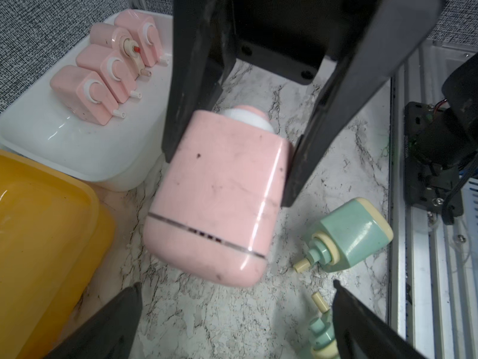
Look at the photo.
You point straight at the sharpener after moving 0.5 centimetres to the left and 4.5 centimetres up.
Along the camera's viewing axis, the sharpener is 8.1 centimetres out.
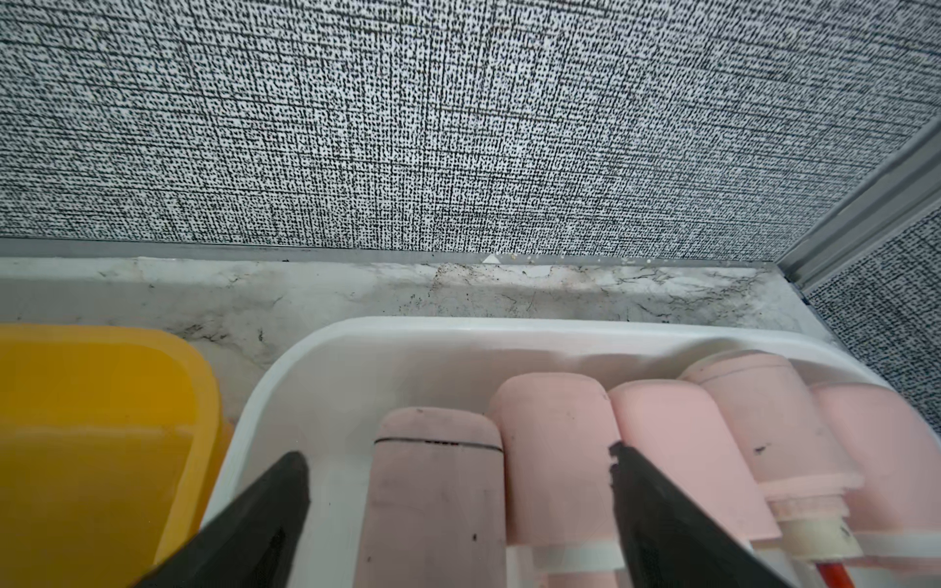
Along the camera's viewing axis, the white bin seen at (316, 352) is 15.6 centimetres out.
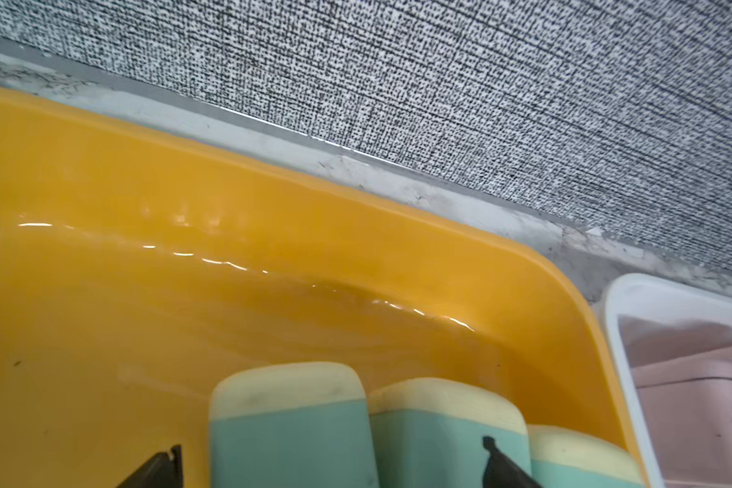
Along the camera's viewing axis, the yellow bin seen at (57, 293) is 16.6 centimetres out.
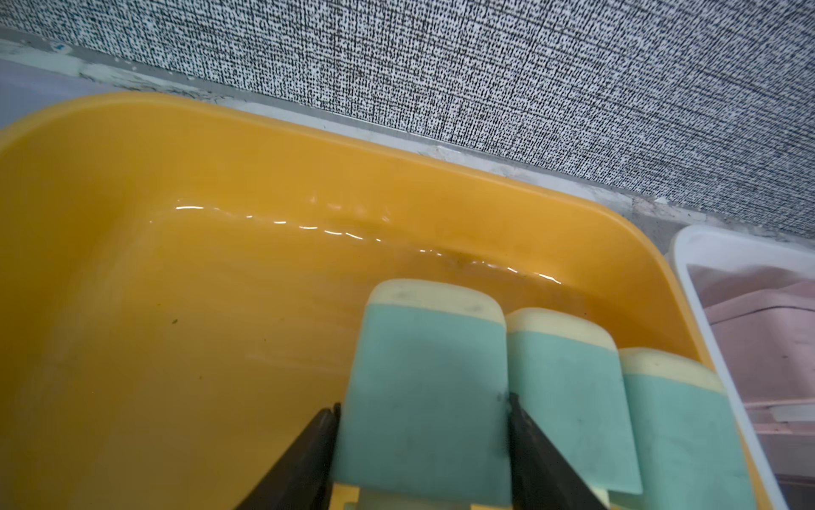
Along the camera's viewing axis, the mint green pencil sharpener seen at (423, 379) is 8.6 centimetres out.
